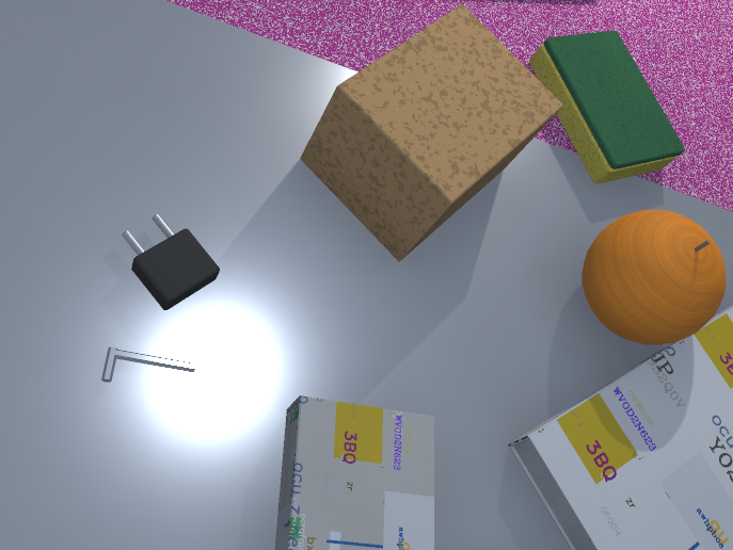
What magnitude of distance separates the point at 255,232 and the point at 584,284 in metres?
0.205

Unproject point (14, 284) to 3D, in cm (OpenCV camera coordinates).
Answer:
(-17.4, 0.4, 38.8)

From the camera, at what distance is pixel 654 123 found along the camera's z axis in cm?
57.1

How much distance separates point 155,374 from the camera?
39.4 centimetres

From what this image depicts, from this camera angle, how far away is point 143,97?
46.0 centimetres

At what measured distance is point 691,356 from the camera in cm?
49.6

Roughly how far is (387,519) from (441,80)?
0.787ft

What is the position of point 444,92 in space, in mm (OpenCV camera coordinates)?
(43, -102, 445)

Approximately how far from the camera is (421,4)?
22.72 inches

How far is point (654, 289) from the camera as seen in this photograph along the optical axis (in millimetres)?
451

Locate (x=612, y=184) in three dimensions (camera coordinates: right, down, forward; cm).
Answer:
(17.6, -6.4, 56.8)

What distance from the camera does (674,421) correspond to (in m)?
0.470

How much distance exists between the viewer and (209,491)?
379 mm

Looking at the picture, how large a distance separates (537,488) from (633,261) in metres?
0.140

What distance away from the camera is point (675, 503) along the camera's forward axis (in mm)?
445

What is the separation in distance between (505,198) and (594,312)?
0.096 m
